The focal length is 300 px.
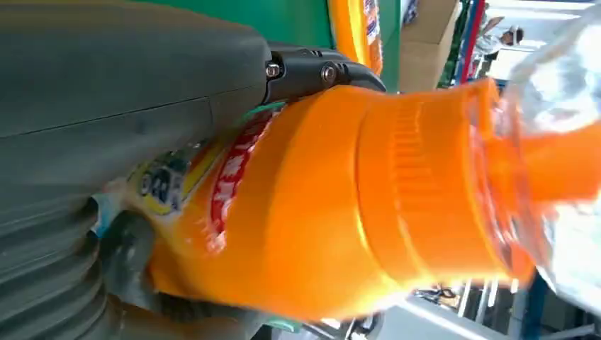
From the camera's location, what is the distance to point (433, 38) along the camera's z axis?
780mm

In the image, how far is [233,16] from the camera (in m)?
0.29

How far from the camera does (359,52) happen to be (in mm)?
458

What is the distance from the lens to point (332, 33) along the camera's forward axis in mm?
457

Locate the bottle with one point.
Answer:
(425,184)
